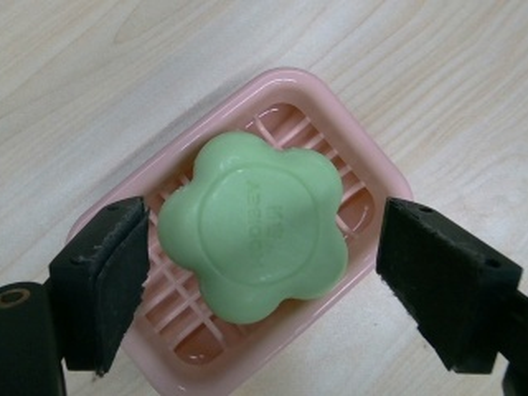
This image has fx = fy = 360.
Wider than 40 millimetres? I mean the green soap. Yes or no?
Yes
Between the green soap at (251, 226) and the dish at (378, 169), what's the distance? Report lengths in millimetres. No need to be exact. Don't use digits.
Sixty-one millimetres
